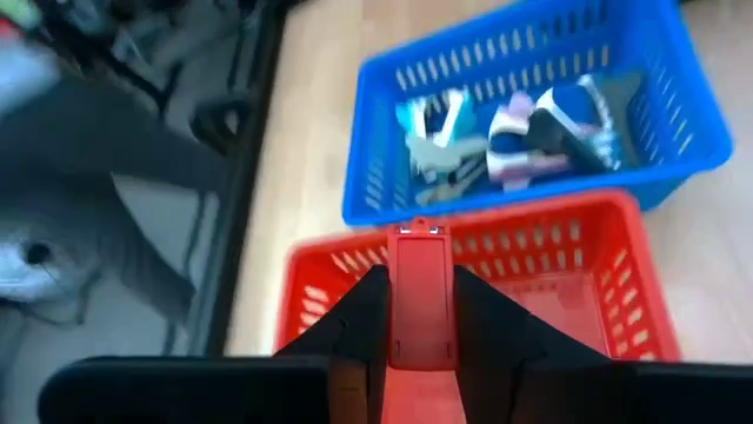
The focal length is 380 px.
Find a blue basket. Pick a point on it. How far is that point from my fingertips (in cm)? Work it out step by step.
Where the fingertips would meet: at (415, 282), depth: about 11.0 cm
Blue basket: at (542, 41), depth: about 20.6 cm
Forward = object depth - fingertip depth = 20.6 - 11.0 = 9.6 cm
Right of the fingertips: about 7.9 cm
Down from the fingertips: about -11.4 cm
Total distance = sqrt(forward^2 + right^2 + down^2) = sqrt(9.6^2 + 7.9^2 + (-11.4)^2) = 16.9 cm
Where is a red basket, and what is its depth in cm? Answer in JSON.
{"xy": [555, 249], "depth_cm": 16.8}
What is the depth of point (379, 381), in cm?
7.3
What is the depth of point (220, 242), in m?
0.292
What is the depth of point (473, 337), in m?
0.077
